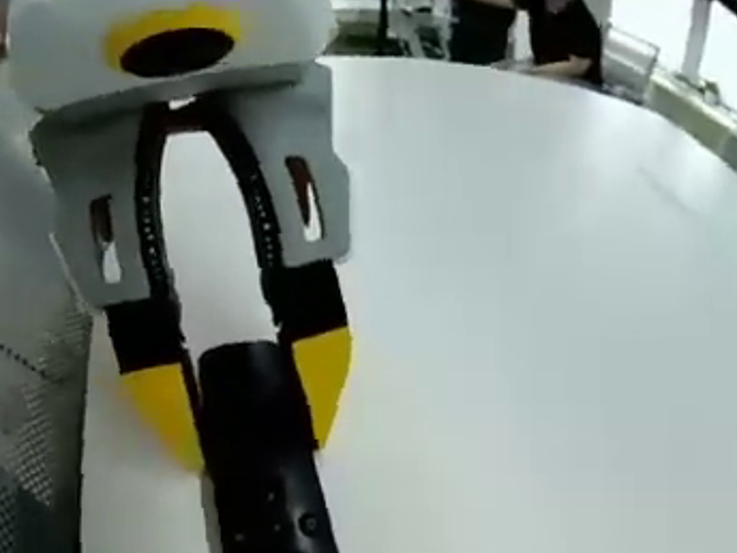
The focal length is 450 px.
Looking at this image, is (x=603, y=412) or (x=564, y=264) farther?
(x=564, y=264)

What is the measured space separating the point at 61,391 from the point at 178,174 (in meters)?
0.21

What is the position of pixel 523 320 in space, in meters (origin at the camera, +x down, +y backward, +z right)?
(0.020, -0.242, 0.087)

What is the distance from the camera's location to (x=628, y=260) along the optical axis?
31.5 centimetres

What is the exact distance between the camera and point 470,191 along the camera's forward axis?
1.157 ft

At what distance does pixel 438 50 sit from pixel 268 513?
2.41 metres

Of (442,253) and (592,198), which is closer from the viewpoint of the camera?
(442,253)

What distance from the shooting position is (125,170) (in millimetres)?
120

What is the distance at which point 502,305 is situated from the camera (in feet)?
0.82

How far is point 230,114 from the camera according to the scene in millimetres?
128

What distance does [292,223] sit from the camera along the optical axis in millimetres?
141

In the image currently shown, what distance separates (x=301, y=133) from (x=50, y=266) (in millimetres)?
194

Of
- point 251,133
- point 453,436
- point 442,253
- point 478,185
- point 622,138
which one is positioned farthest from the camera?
point 622,138

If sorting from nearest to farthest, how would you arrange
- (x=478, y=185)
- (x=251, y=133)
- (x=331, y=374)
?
(x=251, y=133), (x=331, y=374), (x=478, y=185)

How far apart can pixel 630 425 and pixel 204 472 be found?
0.670ft

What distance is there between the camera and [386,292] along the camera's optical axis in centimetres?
24.5

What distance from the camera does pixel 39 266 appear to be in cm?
21.8

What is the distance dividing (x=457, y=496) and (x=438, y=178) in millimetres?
263

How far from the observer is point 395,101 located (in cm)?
52.7

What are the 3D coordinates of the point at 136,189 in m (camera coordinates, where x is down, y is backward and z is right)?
(-0.030, -0.124, -0.068)

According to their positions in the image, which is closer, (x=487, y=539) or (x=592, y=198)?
(x=487, y=539)

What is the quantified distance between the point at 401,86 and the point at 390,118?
0.510 feet

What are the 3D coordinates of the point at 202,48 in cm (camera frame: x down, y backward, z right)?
(-5.0, -8.1, -3.1)
